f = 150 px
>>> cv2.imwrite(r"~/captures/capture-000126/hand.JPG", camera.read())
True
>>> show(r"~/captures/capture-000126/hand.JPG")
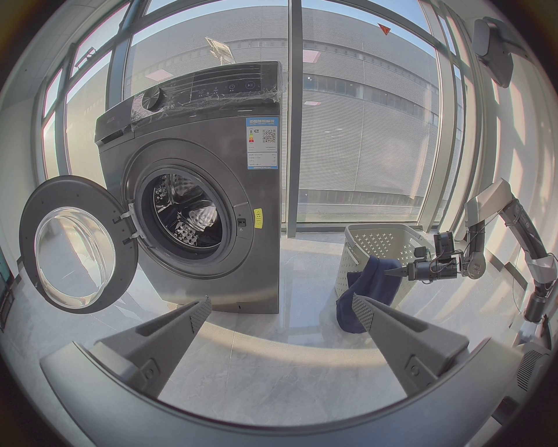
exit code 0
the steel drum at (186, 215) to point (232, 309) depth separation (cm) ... 11.9
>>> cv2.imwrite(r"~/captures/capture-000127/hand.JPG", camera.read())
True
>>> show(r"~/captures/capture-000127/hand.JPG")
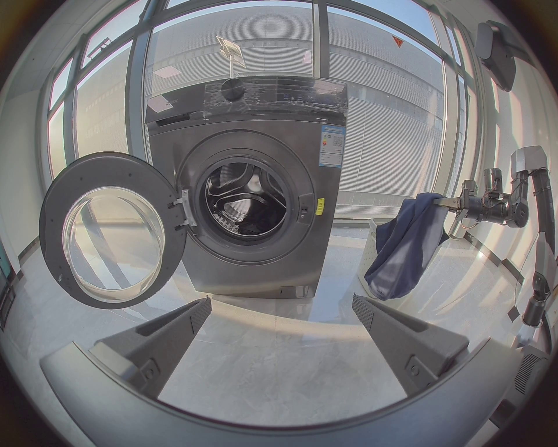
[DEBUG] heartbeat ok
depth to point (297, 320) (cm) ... 58.6
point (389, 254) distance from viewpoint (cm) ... 39.0
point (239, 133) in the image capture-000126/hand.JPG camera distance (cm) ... 28.1
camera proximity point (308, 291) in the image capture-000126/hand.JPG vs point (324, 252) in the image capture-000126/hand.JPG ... point (308, 291) in the image capture-000126/hand.JPG
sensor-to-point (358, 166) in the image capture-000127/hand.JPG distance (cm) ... 115.1
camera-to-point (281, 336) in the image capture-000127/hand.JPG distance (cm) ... 52.3
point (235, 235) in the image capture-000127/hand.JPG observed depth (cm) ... 57.8
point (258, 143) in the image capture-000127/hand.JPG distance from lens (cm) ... 37.2
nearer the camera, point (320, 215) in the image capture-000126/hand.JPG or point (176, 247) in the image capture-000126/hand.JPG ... point (176, 247) in the image capture-000126/hand.JPG
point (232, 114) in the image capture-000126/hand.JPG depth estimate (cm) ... 26.2
